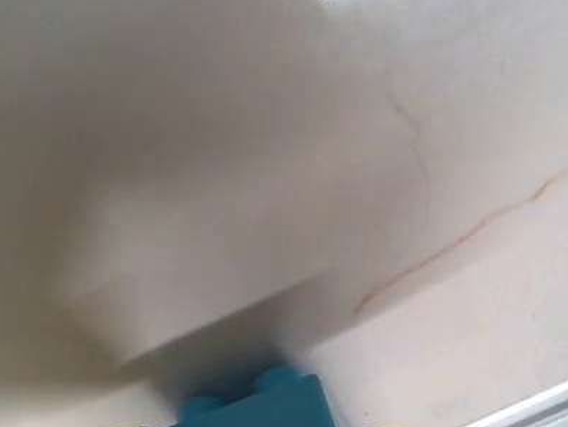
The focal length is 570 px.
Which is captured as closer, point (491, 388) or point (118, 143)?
point (118, 143)

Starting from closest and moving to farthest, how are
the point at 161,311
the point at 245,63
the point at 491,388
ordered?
the point at 245,63
the point at 161,311
the point at 491,388

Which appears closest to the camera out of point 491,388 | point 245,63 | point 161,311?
point 245,63

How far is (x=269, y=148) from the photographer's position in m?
0.074

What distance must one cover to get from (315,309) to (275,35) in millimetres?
50

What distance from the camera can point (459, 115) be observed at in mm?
79

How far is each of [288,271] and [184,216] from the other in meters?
0.021

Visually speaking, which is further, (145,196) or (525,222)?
(525,222)

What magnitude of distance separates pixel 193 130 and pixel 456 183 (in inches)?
1.63

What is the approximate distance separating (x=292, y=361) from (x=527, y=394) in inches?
2.79

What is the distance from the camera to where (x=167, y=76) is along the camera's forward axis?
64 mm

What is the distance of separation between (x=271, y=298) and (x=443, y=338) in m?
0.042

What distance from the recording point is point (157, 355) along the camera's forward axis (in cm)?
9.4

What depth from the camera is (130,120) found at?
0.066m

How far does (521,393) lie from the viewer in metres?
0.140

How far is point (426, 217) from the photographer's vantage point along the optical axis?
90mm

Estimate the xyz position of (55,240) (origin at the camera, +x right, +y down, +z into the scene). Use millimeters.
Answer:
(-31, 4, 74)

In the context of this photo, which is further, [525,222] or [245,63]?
[525,222]

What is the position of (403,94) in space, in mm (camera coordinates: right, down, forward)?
(15, -15, 74)

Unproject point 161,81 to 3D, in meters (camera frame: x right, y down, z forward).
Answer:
(-0.014, -0.015, 0.064)

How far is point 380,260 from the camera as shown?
94 millimetres

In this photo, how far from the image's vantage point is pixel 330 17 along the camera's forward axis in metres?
0.065
